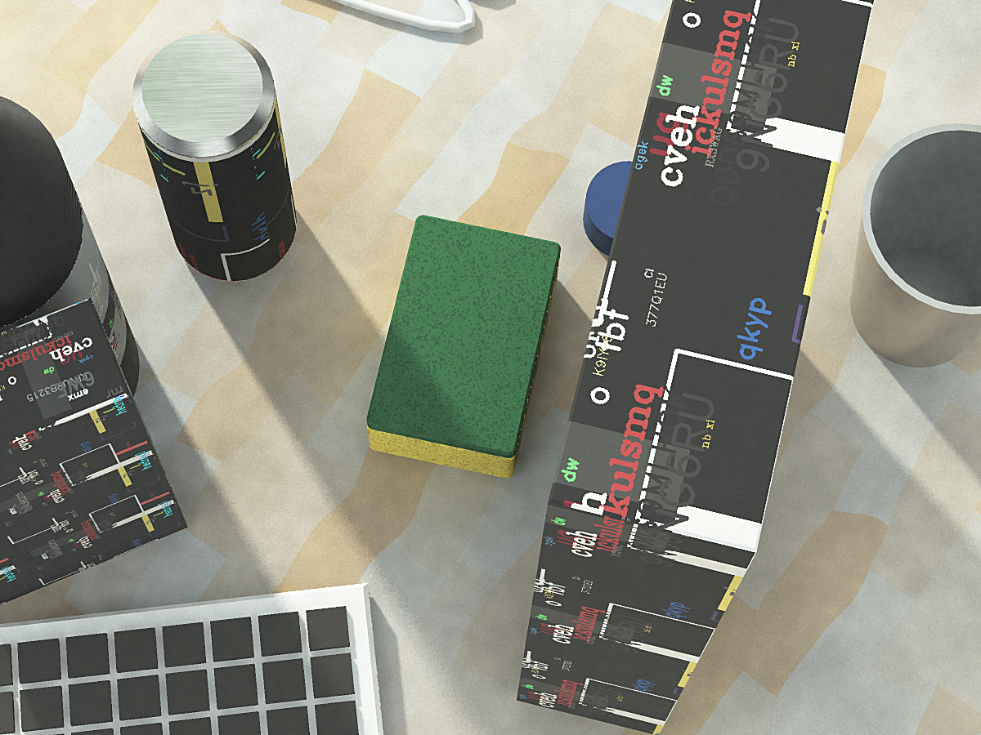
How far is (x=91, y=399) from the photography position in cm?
72.8

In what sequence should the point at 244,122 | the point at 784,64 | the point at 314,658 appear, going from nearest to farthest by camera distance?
the point at 784,64
the point at 244,122
the point at 314,658

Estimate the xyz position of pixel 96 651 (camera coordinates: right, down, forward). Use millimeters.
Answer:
(-155, 112, 857)

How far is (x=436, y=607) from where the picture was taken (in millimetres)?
883

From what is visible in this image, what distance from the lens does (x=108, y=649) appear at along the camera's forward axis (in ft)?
2.823

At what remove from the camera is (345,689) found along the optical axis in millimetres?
854

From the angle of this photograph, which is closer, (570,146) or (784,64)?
(784,64)

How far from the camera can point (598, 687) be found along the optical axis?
2.648 feet

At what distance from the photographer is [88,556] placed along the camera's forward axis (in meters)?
0.871

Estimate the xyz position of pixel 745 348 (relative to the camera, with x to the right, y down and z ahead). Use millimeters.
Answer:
(72, -5, 609)

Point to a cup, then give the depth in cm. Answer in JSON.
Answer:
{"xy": [922, 248], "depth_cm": 93.4}

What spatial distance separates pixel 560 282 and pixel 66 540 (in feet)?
0.778

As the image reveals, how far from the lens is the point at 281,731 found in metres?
0.848

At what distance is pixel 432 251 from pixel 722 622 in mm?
192

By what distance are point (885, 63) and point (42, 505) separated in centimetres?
42.5

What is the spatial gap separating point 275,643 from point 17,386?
0.181 metres

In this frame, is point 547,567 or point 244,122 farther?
point 244,122

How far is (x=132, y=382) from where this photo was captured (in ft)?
2.956
